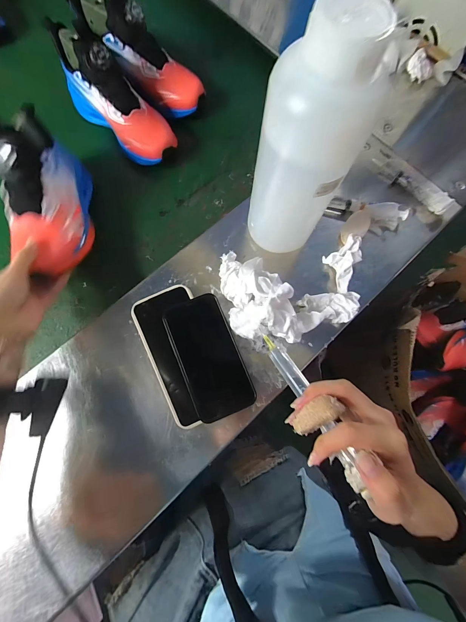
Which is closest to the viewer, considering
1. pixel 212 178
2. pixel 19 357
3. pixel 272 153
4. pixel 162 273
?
pixel 272 153

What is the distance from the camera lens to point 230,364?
0.34m

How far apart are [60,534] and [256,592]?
9.48 inches

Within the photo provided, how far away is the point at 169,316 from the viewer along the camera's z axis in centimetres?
34.7

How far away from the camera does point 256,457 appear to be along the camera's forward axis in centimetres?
45.0

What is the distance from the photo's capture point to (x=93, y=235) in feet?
1.31

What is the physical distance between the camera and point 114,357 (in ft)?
1.18

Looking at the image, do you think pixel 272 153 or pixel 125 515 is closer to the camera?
pixel 272 153

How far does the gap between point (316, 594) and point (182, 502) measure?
0.21 metres

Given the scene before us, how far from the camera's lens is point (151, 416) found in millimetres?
343

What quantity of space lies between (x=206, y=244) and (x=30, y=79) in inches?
19.75

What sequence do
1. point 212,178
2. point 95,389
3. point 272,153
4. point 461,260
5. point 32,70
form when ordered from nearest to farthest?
1. point 272,153
2. point 95,389
3. point 212,178
4. point 32,70
5. point 461,260

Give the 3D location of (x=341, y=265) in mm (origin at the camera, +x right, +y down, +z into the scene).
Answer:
(150, -63, 382)

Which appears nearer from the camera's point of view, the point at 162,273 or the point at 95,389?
the point at 95,389

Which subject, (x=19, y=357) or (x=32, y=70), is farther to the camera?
(x=32, y=70)

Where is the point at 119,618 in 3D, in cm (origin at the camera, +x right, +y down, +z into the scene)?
(-15.2, 41.0, 36.9)

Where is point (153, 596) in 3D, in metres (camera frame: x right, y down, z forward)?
(-0.110, 0.393, 0.381)

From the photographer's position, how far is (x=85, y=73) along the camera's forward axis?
39.5cm

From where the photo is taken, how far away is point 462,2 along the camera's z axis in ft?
1.49

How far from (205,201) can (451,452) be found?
0.91 m

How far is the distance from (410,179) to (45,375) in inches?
22.93

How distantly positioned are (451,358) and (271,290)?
706mm

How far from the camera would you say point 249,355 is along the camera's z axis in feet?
1.19
